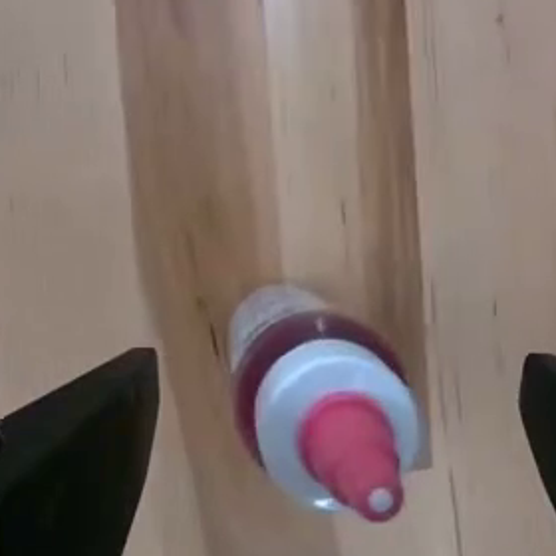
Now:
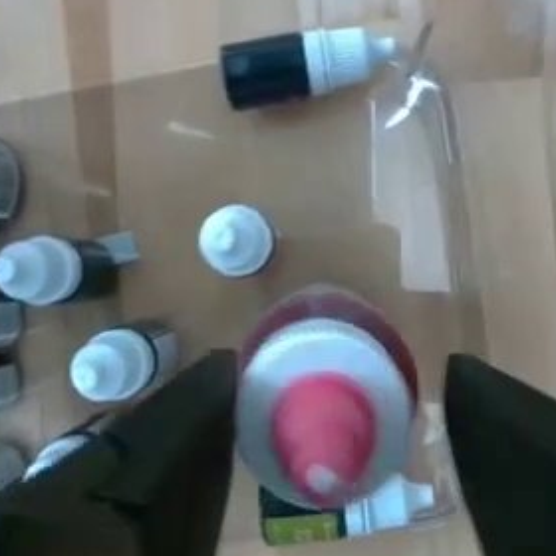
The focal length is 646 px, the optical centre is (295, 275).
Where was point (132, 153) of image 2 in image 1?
out of view
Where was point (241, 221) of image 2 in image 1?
out of view
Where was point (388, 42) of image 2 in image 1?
out of view
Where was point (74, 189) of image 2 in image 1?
out of view
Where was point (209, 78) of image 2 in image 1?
out of view
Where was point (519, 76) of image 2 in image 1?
out of view
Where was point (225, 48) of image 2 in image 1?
out of view
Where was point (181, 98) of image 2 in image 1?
out of view
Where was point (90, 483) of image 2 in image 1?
on the gripper
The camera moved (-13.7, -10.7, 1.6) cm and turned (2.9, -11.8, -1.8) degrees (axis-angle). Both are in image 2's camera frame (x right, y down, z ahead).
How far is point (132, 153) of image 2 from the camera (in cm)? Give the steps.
In image 1: out of view, so can't triangulate
Depth by eye ≈ 20.2 cm
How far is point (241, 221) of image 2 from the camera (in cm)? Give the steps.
In image 1: out of view, so can't triangulate
Depth by eye ≈ 16.2 cm
